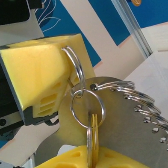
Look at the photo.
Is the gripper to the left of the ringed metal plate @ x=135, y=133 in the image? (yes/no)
yes
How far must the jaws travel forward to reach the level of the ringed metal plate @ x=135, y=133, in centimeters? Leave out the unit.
0.5
